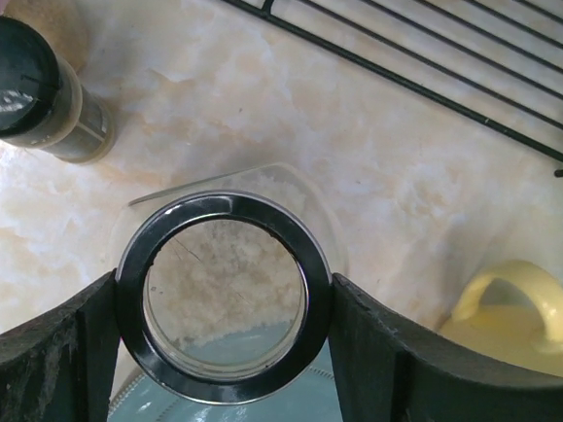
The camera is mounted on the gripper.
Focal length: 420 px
[request] For this image, determine the depth of the spot at (299, 404).
[reply] 25.0 cm
[request] Estimate the extra distance from the camera to the spot at (510, 187) compared with the spot at (123, 150).
[reply] 4.4 cm
[request] The spot at (105, 353) to the spot at (219, 144), how far?
[reply] 15.6 cm
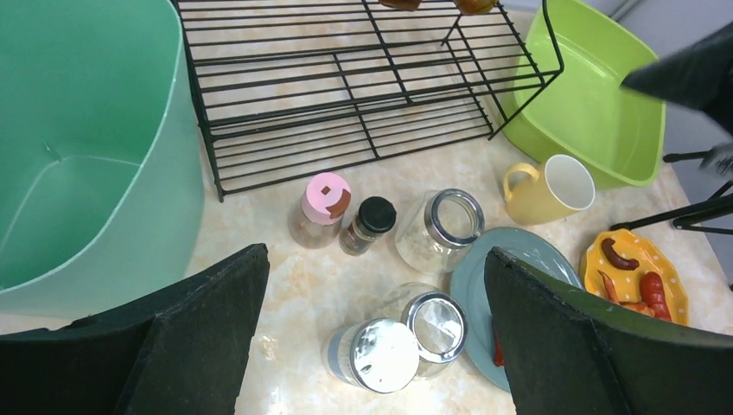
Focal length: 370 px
[request] For this image, determine the depth of the spot at (419, 177).
[reply] 54.8 cm
[request] Estimate the extra distance from the camera to the spot at (188, 32) compared with the spot at (570, 375).
[reply] 44.0 cm
[request] The spot at (188, 32) to the spot at (214, 239), how far?
[reply] 30.7 cm
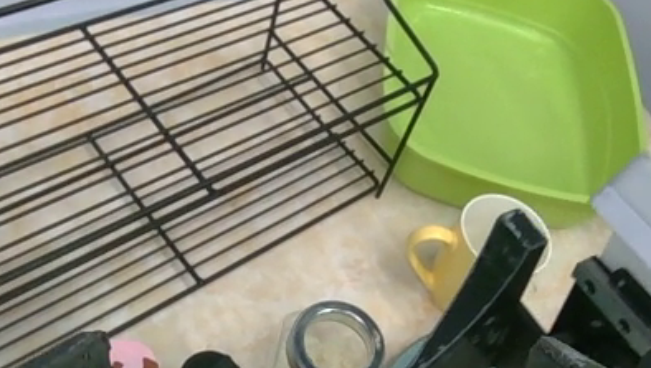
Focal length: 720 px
[request] For this image, determine the depth of the spot at (248, 205).
[reply] 67.5 cm
[request] Estimate the extra distance from the camera to the spot at (174, 38) compared with the spot at (223, 360).
[reply] 31.8 cm
[request] The spot at (281, 286) to the spot at (593, 106), how far?
[reply] 45.4 cm
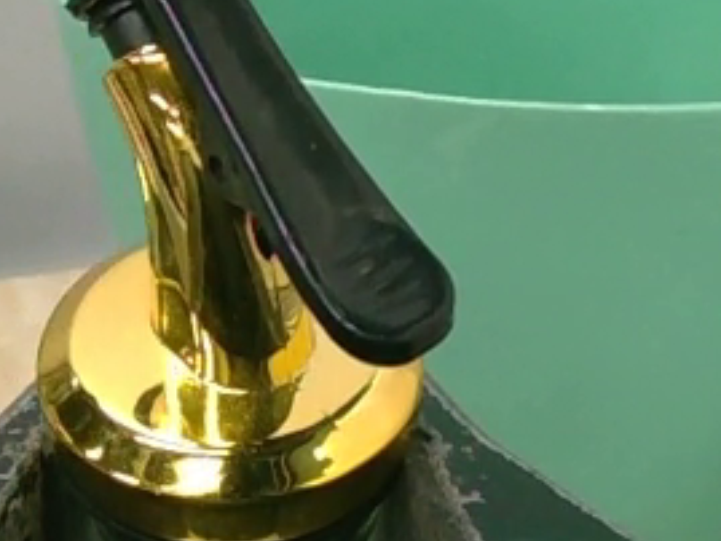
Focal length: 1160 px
[request] For this image, determine the depth of the spot at (422, 510).
[reply] 9.9 cm
[request] Estimate the extra distance from the camera to the spot at (513, 338) compared with the spot at (164, 36).
[reply] 14.9 cm
[request] The spot at (132, 100) to the spot at (306, 453), how far?
[reply] 3.3 cm
